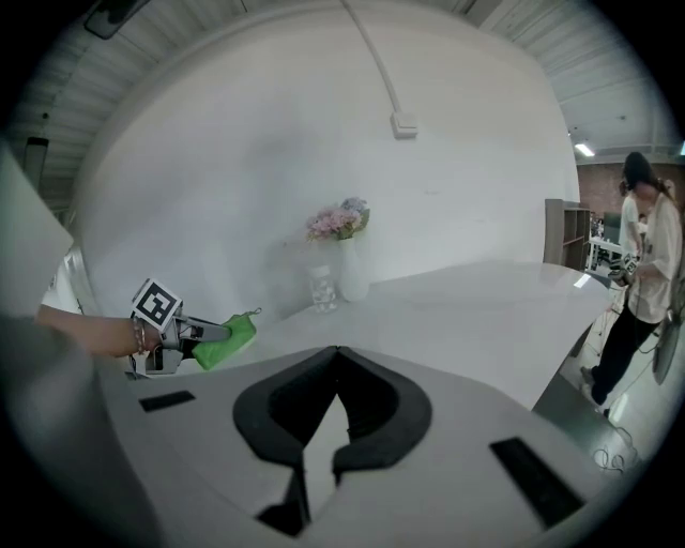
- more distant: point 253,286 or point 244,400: Point 253,286.
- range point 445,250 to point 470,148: 48 cm.
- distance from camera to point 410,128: 44 cm.
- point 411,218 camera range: 57 cm.
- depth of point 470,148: 48 cm.
